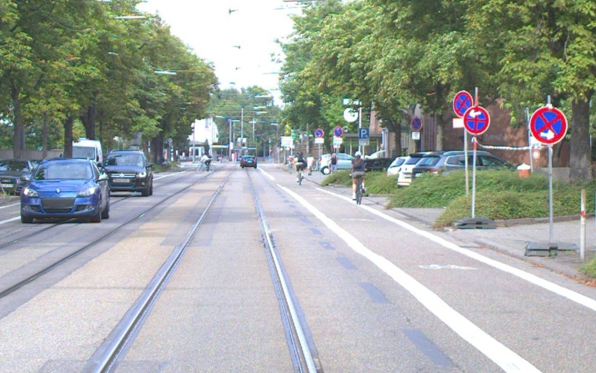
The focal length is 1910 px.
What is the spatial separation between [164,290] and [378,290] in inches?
96.3

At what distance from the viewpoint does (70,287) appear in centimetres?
2155

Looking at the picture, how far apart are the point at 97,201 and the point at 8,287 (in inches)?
829

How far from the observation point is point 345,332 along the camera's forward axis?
16.5 m

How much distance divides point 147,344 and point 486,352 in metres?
2.69

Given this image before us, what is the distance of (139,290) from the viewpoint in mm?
21069

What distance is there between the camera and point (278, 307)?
18.9 meters

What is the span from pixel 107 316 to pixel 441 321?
312cm

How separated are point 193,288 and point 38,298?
2.48m

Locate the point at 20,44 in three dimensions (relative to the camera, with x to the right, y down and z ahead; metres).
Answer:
(-9.37, -4.74, 64.28)

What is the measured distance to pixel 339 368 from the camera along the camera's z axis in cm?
1376

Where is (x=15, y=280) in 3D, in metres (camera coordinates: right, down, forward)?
(-3.37, 1.11, 22.74)

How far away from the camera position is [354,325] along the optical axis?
683 inches

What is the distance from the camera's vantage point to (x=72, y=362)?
45.1 ft

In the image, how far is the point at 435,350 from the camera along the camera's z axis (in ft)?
49.6

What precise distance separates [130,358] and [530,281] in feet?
35.6

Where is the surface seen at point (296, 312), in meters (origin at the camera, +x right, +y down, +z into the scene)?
(-0.02, 1.21, 18.47)

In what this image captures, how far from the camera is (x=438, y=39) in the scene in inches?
2781
